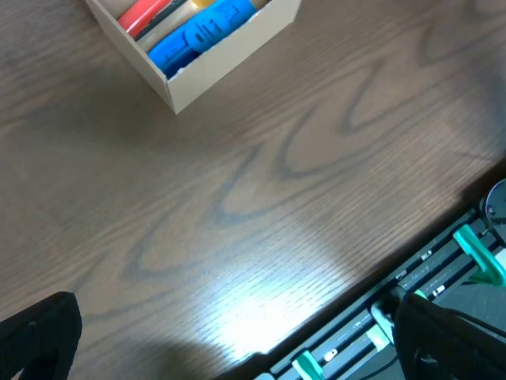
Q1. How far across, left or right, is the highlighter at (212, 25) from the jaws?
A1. left: 1.0in

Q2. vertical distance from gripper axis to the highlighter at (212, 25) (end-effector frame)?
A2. up: 2.7in

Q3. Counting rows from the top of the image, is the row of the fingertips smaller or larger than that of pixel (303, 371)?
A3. smaller

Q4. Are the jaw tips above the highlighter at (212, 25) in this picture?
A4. no

